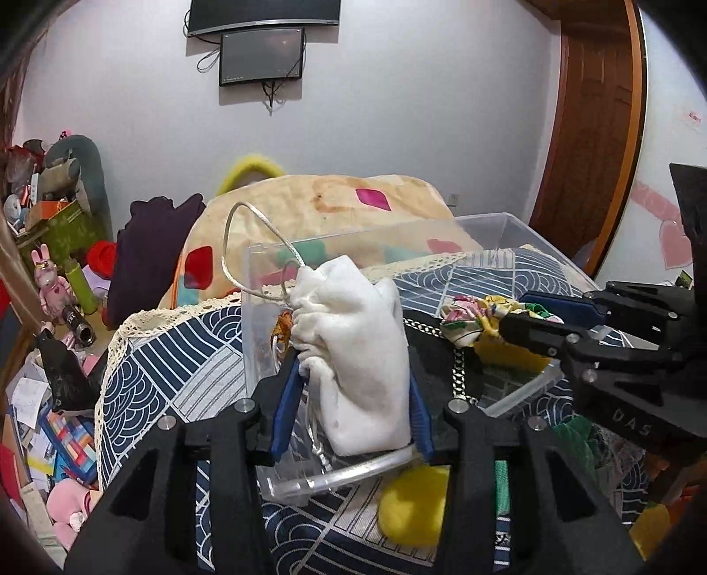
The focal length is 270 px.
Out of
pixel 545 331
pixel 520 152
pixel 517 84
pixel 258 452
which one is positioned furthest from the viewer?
pixel 520 152

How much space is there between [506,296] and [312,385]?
23.5cm

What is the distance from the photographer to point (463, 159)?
156.2 centimetres

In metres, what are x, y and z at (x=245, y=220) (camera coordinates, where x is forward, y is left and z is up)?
(0.565, 0.244, 0.149)

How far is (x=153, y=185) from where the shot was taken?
3.590ft

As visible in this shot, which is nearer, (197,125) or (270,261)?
(270,261)

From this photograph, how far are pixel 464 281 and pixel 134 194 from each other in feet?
5.347

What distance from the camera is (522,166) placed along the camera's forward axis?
171.4 cm

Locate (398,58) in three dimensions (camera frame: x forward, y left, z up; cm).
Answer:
(106.5, -24.0, 122.1)

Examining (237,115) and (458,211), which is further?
(458,211)

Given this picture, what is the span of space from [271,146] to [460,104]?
1161 millimetres

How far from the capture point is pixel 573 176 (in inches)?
55.74

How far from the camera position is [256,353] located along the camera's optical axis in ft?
0.389

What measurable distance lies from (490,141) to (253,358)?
2007 mm

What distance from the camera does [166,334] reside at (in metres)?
0.207

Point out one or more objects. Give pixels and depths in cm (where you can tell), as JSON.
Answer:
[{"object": "white drawstring pouch", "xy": [354, 354], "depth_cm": 9.3}, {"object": "yellow soft ball", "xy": [416, 509], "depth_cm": 9.3}, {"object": "clear plastic bin", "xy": [495, 226]}]

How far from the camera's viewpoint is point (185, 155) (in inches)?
42.54

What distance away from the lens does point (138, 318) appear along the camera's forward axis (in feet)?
0.718
